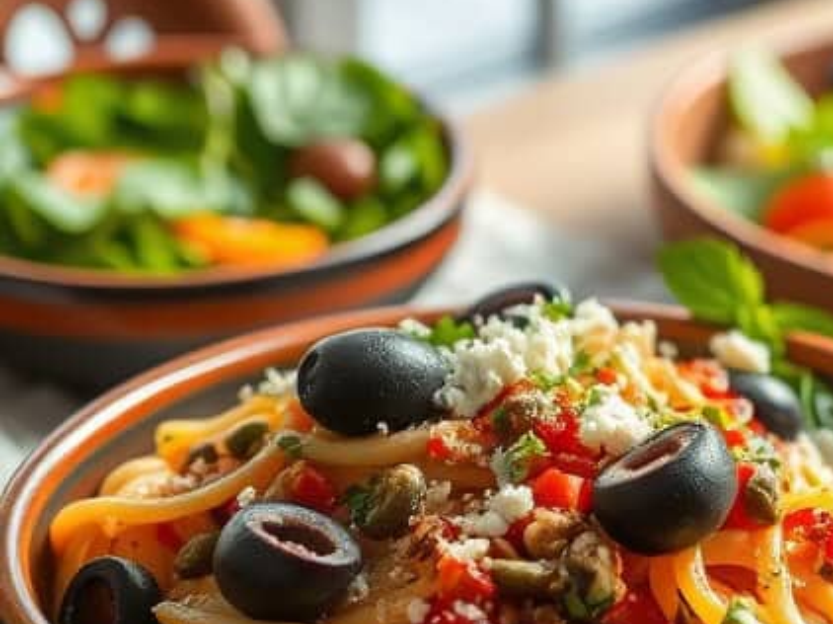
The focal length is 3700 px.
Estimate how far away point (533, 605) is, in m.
0.781
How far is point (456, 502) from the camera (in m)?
0.815
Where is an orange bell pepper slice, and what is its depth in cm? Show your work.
Pixel: (249, 239)
Edge pixels: (170, 230), (326, 245)
Span in the image = sqrt((326 - 170)^2 + (245 - 230)^2) = 157 px
Actual span: about 4.4 cm
Distance from the camera = focal length * actual span / span in the image = 3700 * 4.4 / 157 = 103.7 cm
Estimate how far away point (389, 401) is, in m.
0.818
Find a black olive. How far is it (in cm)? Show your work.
Pixel: (668, 488)
Edge pixels: (601, 528), (729, 453)
Span in the image = sqrt((729 - 601)^2 + (528 - 453)^2) = 148 px
Actual span: about 3.1 cm
Distance from the camera = focal length * actual span / span in the image = 3700 * 3.1 / 148 = 77.5 cm
